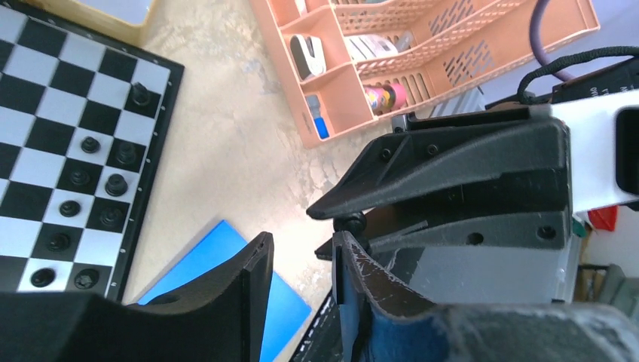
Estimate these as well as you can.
depth reading for pixel x=445, y=182	158mm
pixel x=221, y=203 depth value	393mm
pixel x=65, y=250 vs pixel x=395, y=176 closest	pixel x=395, y=176
pixel x=243, y=321 depth	90mm
pixel x=610, y=241 observed depth	2282mm
depth at pixel x=603, y=280	1936mm
